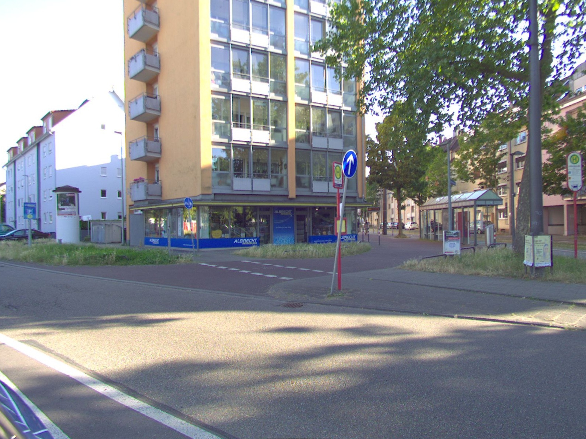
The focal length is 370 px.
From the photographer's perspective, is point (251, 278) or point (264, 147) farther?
point (264, 147)

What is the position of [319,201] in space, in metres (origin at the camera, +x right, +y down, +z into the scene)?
(1.67, -1.14, 23.07)

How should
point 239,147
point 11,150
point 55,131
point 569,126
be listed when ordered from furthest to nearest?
point 11,150 → point 55,131 → point 569,126 → point 239,147

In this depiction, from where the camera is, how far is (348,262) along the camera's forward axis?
48.9 ft

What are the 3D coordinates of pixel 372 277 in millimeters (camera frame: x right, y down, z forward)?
(2432, 1708, 11074)

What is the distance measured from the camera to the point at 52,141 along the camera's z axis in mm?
43814

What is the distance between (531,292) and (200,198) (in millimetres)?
15989

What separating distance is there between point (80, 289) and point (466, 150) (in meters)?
42.1

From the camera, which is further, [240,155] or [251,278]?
[240,155]

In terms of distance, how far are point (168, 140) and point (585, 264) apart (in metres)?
22.0

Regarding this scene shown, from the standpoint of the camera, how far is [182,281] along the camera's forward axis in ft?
36.3

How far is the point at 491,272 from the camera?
11086mm

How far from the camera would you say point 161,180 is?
24293 millimetres

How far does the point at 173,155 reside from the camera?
23.2 metres

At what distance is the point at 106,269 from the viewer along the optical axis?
14157mm

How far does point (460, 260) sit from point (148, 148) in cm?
1977

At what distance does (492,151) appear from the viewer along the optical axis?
4776 centimetres

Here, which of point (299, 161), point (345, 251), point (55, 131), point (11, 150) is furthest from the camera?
point (11, 150)

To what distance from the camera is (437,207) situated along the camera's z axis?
2498cm

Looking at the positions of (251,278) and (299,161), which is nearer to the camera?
(251,278)

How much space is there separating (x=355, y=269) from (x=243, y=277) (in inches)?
158

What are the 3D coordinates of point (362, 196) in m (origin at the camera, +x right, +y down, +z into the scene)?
(4.59, -1.50, 24.00)

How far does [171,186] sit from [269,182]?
21.8 ft
